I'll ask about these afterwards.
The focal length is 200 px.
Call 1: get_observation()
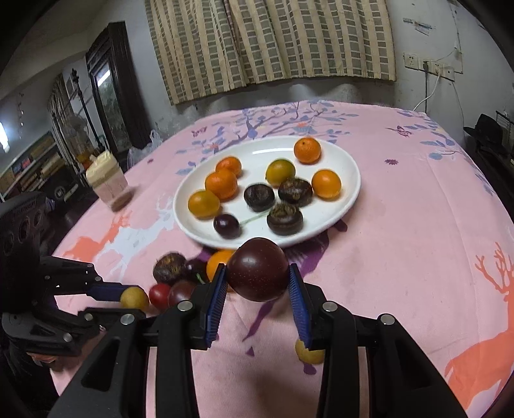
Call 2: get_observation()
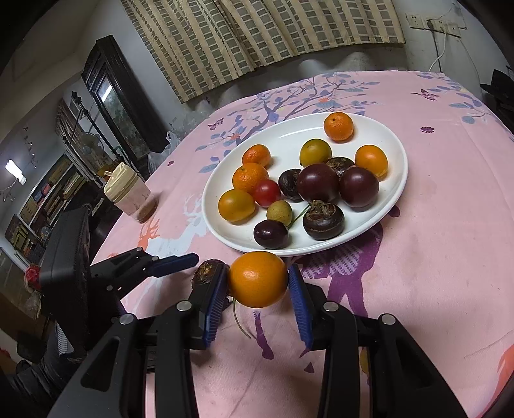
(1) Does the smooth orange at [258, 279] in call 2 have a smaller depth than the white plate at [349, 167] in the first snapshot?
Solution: yes
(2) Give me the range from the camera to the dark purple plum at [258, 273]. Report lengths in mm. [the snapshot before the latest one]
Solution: ~105 millimeters
